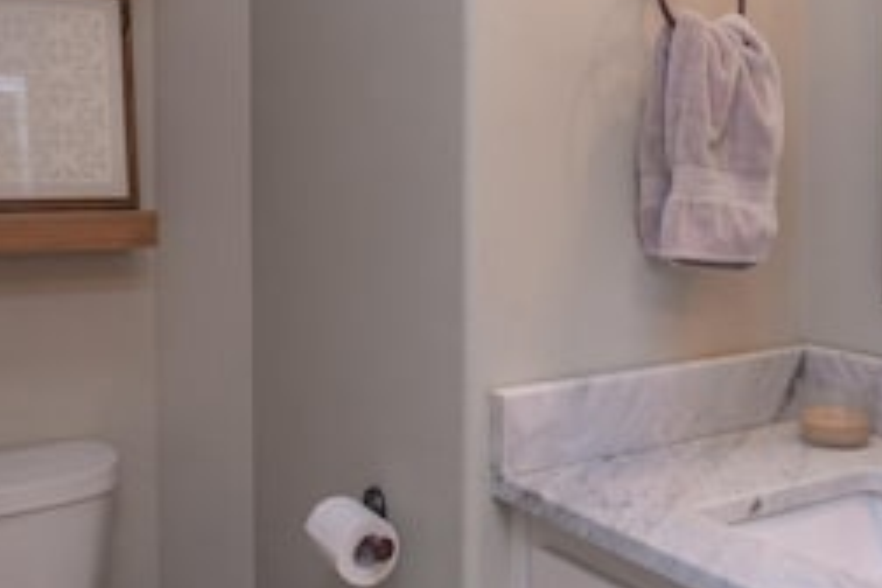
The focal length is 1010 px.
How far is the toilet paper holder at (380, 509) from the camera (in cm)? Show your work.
Endpoints: (380, 485), (372, 564)
Physical size ≈ 10.4 cm
Size in pixels = √((380 − 372)² + (564 − 485)²) = 79 px
Depth = focal length × physical size / size in pixels = 1010 × 10.4 / 79 = 133.0 cm
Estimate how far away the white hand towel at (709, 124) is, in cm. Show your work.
Endpoints: (718, 15), (705, 265)
Physical size ≈ 31.8 cm
Size in pixels = √((718 − 705)² + (265 − 15)²) = 250 px
Depth = focal length × physical size / size in pixels = 1010 × 31.8 / 250 = 128.5 cm
